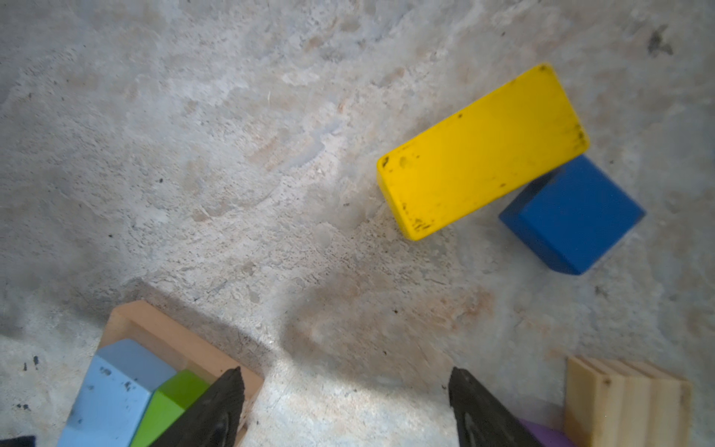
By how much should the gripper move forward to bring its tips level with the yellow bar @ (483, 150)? Around 2 cm forward.
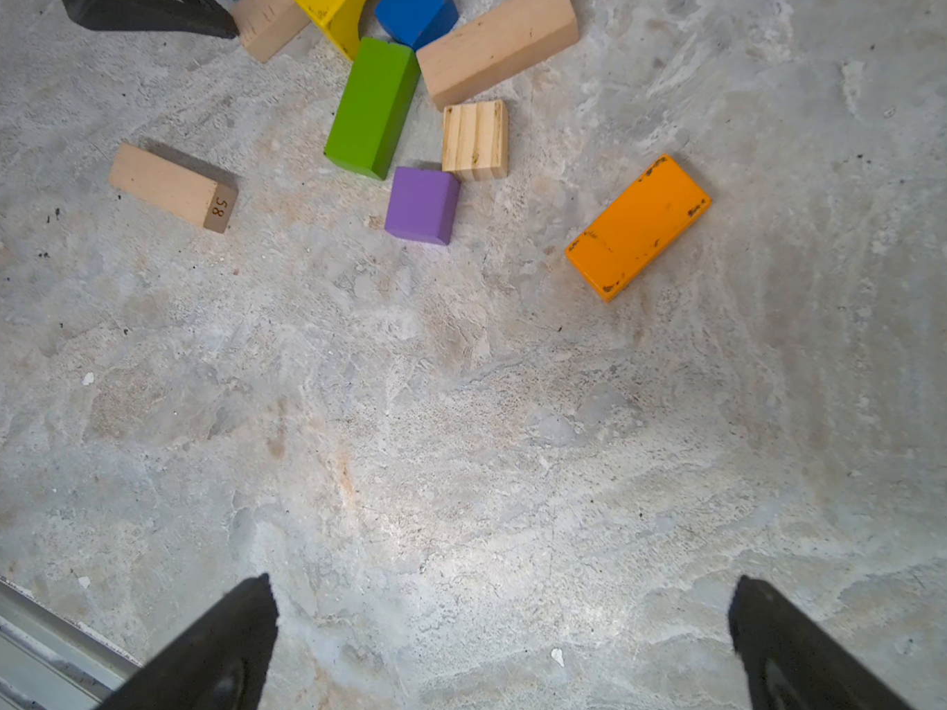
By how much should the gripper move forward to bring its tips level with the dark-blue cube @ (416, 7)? Around 21 cm forward.
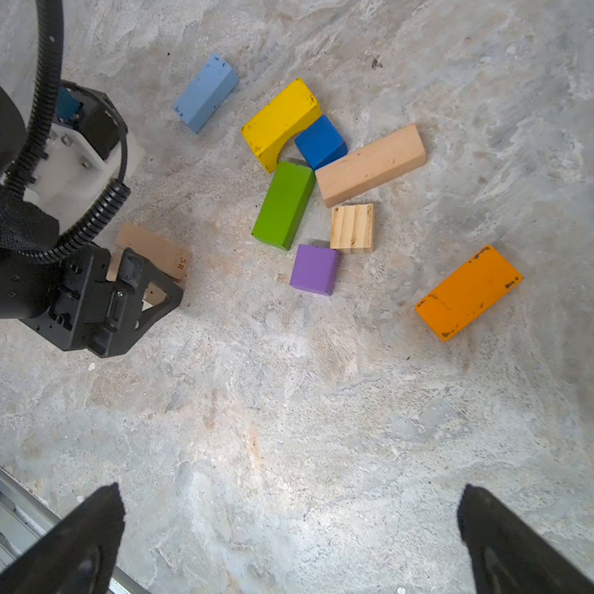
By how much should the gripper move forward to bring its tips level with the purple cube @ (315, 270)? Around 17 cm forward.
